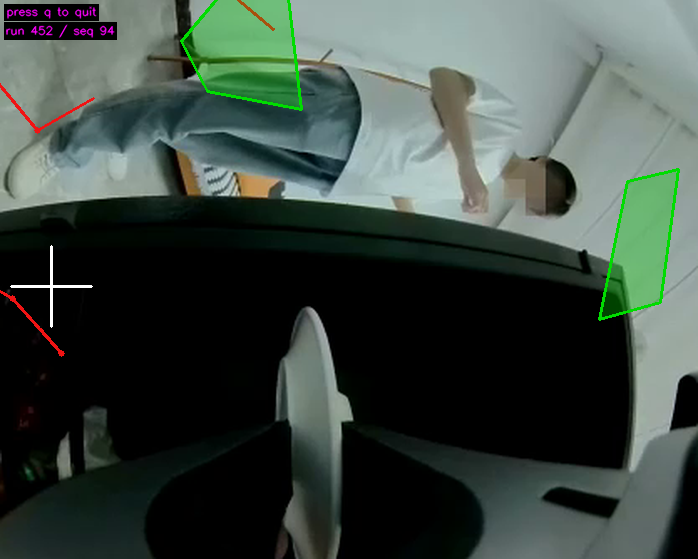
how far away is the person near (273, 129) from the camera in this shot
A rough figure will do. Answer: 0.37 metres
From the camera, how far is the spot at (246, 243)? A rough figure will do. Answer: 0.12 metres
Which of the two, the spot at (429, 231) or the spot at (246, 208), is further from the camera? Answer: the spot at (429, 231)
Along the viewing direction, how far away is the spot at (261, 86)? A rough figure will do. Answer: 0.34 metres
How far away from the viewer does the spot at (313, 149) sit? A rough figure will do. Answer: 0.41 metres
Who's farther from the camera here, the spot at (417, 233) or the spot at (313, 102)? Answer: the spot at (313, 102)
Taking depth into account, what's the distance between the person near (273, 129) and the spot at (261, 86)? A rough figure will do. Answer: 0.08 metres
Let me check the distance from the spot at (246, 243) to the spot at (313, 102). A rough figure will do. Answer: 0.37 metres
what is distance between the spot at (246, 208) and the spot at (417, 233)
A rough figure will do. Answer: 0.09 metres
